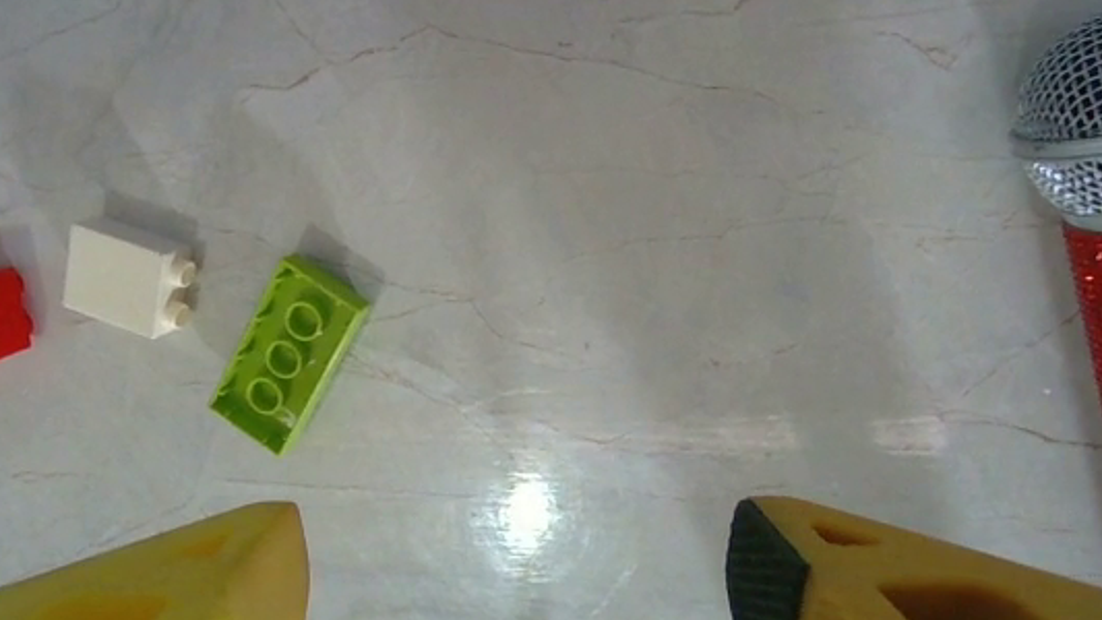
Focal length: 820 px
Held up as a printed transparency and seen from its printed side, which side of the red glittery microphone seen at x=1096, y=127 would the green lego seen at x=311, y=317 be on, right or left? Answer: left
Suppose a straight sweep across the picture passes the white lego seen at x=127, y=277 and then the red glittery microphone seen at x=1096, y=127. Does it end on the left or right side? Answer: right
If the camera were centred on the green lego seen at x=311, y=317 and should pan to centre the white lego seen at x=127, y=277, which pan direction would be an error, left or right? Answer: right
